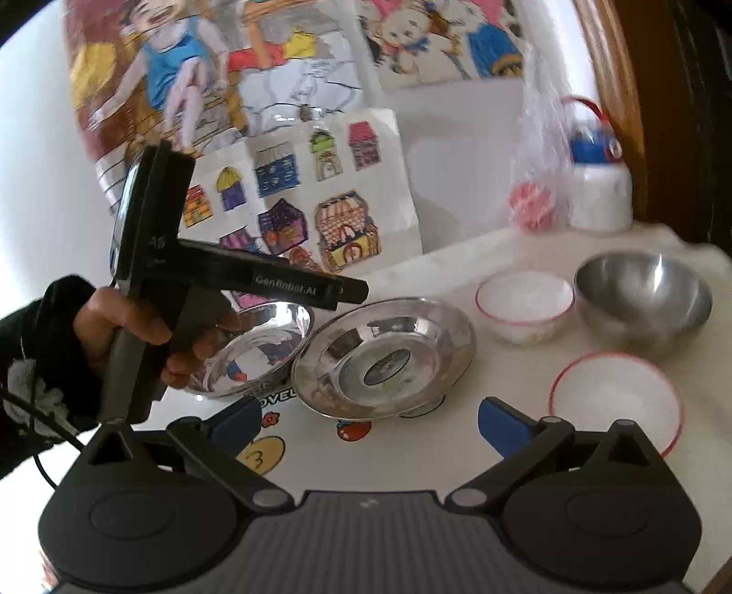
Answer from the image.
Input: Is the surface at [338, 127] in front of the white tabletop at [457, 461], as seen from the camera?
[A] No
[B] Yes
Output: A
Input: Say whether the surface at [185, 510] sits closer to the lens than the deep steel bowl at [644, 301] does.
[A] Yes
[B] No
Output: A
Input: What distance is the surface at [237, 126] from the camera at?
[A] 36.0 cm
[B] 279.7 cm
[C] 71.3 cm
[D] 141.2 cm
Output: A
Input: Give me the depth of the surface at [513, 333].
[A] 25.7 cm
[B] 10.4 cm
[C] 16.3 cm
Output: A
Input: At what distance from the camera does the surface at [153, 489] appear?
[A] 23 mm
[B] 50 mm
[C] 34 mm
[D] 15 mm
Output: B
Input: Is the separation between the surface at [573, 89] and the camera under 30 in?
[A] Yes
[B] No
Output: A
